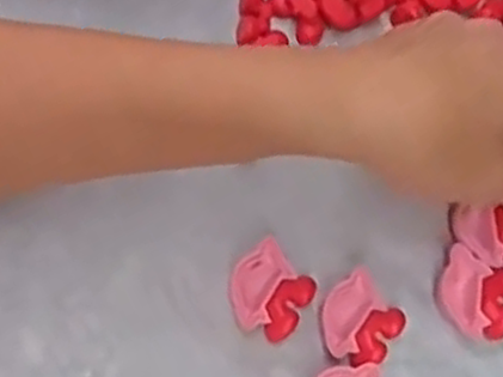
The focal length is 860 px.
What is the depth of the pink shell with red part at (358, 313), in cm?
36.0
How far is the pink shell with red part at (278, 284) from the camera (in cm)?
36.0
